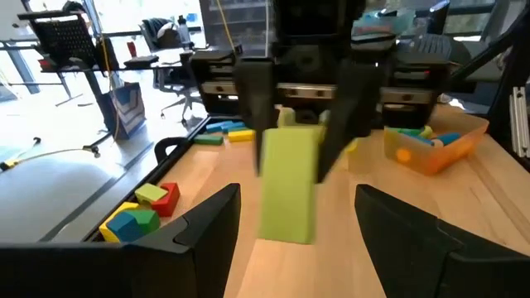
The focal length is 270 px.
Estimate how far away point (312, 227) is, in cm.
14.3
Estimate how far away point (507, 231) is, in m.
0.384
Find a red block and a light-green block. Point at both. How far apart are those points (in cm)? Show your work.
Red block: at (162, 206), depth ~ 45.6 cm
Light-green block: at (150, 193), depth ~ 47.9 cm
Offset across the image ~ 3.7 cm
Depth offset = 47.9 - 45.6 = 2.3 cm
Straight-line distance = sqrt(offset across the image**2 + depth offset**2) = sqrt(3.7**2 + 2.3**2) = 4.4 cm
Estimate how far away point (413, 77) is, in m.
0.186
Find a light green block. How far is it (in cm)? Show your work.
Location: (290, 151)
Edges: (286, 241), (290, 128)
Size in the image = sqrt((290 - 286)**2 + (241 - 128)**2) = 113 px
Physical size ~ 6.2 cm
Distance from the camera = focal length * physical size / size in the image = 270 * 6.2 / 113 = 14.8 cm
